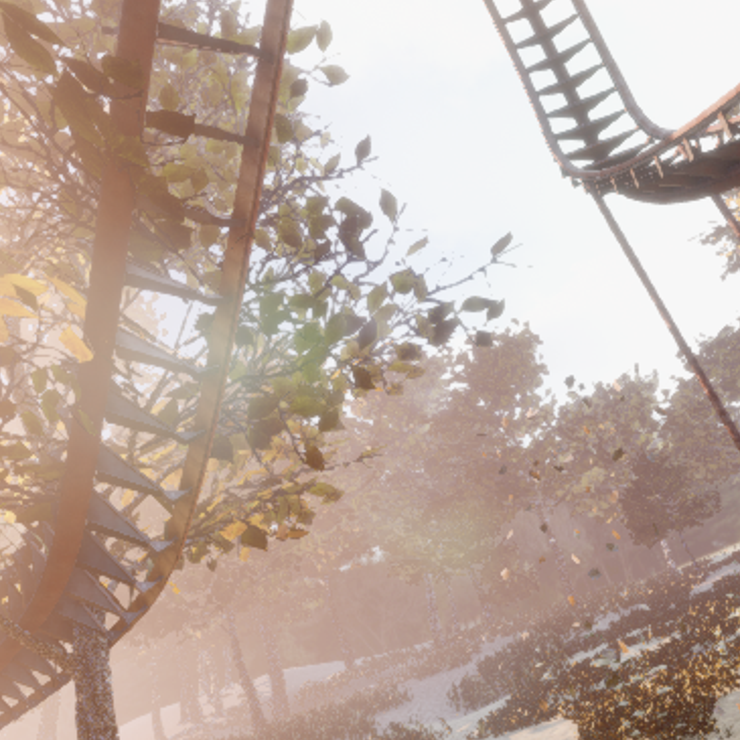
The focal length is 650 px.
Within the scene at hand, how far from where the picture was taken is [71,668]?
1078 centimetres

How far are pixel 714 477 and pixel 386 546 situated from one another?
1530 inches

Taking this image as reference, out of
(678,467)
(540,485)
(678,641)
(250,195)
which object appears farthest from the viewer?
(540,485)

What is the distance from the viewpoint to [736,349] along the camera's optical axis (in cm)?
5969

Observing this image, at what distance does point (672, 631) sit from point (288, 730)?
24.7 meters

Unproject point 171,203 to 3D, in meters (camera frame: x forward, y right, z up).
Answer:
(7.08, -2.12, 1.83)

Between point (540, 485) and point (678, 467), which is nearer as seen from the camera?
point (678, 467)

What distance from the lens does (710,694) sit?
1901cm

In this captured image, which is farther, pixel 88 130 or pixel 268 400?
pixel 268 400

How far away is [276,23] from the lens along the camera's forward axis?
6.83 m

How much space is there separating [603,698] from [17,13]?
2732cm

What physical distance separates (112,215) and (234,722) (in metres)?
74.0

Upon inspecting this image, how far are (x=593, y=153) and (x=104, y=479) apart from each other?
13109 mm

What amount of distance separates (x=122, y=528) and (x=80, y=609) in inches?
110

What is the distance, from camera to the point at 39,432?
7731mm

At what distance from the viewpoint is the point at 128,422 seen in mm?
8321

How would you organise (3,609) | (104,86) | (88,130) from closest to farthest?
(104,86), (88,130), (3,609)

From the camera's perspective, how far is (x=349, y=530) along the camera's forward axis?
246 ft

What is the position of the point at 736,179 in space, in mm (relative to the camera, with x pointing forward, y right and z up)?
(9670, 5868, 3063)

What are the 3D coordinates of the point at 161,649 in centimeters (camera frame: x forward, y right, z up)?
(8489, -2498, -3353)

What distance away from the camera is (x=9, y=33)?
5488 mm

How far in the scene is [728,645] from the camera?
23.5m
